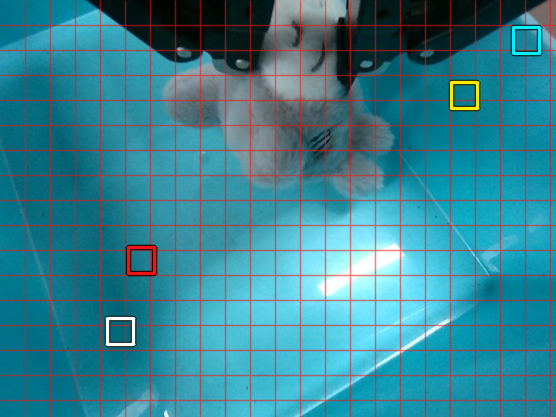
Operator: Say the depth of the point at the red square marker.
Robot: Around 19.1 cm
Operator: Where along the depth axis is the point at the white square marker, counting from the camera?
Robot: Around 18.0 cm
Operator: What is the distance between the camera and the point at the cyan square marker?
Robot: Around 11.6 cm
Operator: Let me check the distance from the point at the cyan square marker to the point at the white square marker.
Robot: Around 22.0 cm
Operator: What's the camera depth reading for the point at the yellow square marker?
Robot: Around 14.7 cm
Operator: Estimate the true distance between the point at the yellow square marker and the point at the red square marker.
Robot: Around 18.4 cm
